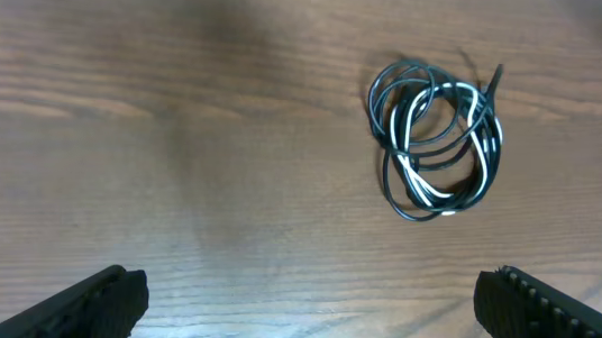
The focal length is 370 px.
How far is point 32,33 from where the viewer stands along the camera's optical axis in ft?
0.978

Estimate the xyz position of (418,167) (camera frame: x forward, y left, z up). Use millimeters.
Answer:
(353, -115, 1)

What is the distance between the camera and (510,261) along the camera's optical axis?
0.368 meters

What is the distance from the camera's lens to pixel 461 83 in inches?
13.51

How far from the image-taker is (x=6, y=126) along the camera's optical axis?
11.22 inches

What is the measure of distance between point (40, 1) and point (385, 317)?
1.315 ft

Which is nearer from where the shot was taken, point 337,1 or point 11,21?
point 11,21

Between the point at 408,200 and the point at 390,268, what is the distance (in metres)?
0.067

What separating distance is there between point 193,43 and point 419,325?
33.0 cm

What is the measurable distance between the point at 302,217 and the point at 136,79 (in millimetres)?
185

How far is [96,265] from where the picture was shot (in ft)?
0.940

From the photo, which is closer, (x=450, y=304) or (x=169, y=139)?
(x=169, y=139)

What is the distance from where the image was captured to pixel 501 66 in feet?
1.297

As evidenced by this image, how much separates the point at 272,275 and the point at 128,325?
0.756 feet

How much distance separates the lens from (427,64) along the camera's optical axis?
37.7cm

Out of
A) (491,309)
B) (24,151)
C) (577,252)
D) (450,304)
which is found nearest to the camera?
(491,309)

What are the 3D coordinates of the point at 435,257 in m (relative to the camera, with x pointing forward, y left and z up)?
(0.350, -0.130, -0.086)

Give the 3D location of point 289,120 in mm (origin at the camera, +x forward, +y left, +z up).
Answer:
(336, 11, 45)

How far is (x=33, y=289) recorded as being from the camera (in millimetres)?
275

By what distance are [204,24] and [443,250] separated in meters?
0.310

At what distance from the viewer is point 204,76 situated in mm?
324

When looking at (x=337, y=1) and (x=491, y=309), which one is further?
(x=337, y=1)

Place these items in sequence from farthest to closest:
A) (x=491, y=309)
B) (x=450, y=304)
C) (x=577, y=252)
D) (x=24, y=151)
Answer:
(x=577, y=252) → (x=450, y=304) → (x=24, y=151) → (x=491, y=309)
